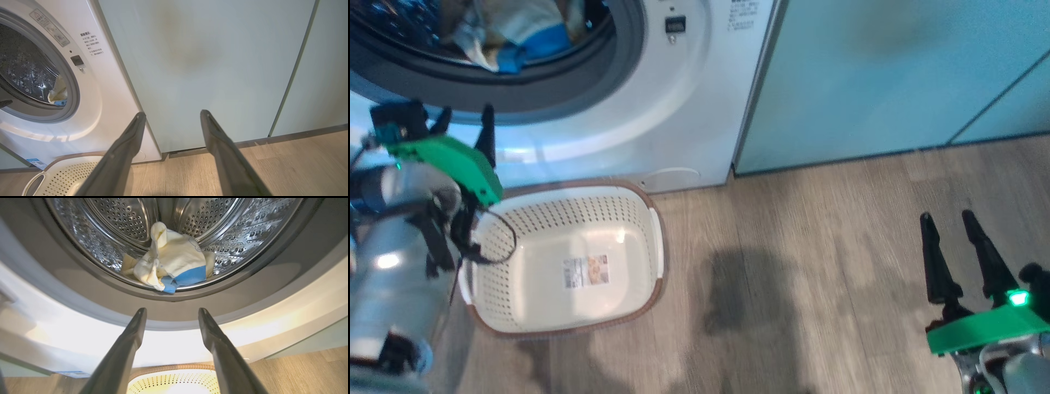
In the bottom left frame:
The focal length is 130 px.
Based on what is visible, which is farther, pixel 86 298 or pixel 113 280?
pixel 113 280

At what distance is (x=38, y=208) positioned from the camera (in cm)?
12.1

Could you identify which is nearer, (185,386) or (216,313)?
(216,313)

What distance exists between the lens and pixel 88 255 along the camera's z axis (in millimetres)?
192

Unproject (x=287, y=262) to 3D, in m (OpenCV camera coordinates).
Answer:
(0.132, -0.035, 0.150)

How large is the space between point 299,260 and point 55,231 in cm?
27.0

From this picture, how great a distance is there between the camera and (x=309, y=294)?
0.168 metres

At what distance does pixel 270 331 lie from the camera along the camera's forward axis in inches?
8.92

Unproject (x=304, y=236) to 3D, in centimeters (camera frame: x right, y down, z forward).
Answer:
(13.8, -6.0, 13.4)

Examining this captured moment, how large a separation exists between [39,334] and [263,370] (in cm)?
66.4

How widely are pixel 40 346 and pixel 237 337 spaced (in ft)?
1.103

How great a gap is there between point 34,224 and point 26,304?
0.086 meters

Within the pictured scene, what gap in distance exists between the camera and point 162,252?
0.269 m

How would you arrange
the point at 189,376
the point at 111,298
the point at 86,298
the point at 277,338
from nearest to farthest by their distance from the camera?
the point at 86,298 → the point at 111,298 → the point at 277,338 → the point at 189,376

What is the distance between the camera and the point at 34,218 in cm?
11.7

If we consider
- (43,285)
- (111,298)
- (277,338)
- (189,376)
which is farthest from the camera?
(189,376)

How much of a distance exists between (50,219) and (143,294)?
0.149 metres

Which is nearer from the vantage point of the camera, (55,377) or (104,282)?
(104,282)

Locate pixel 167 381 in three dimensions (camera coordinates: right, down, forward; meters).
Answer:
(-0.018, 0.263, 0.393)

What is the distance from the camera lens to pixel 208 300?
0.719ft

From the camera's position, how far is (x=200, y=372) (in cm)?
34.3

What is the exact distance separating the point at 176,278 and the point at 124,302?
10.2cm

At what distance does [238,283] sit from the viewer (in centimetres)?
21.3
